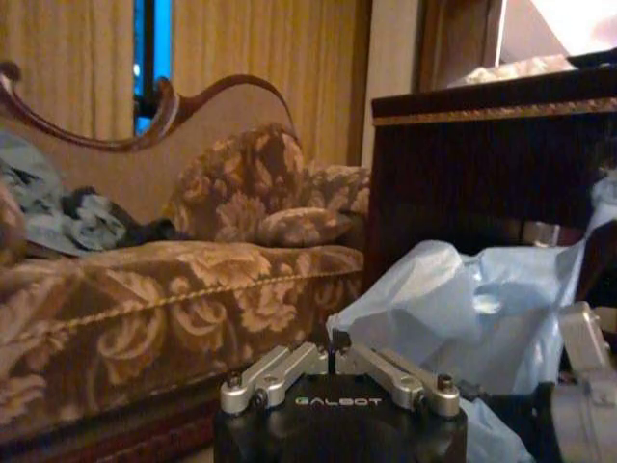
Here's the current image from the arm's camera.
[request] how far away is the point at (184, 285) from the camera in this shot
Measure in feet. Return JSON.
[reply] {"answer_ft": 2.6}
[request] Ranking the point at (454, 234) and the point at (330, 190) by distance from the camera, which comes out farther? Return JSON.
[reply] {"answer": "point at (330, 190)"}
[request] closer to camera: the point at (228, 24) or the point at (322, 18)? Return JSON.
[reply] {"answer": "point at (228, 24)"}
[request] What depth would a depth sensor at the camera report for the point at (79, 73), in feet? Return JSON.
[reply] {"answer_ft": 5.8}
